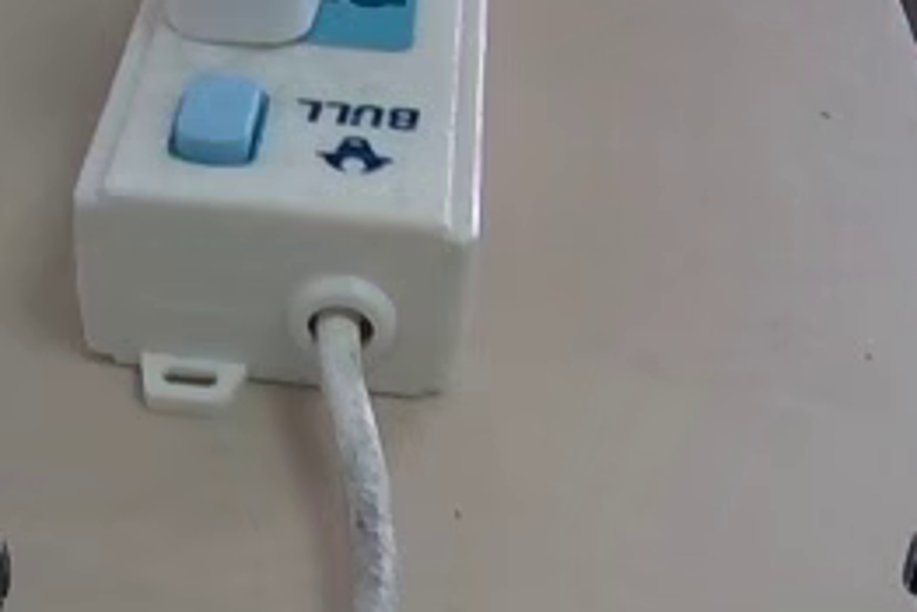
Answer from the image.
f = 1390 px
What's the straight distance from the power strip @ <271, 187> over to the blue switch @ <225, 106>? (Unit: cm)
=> 1.5 cm
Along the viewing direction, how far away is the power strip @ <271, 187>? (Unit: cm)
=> 19.0 cm
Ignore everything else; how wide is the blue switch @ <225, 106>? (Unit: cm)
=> 1.3 cm
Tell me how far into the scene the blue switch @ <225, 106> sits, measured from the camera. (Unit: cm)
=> 19.6 cm
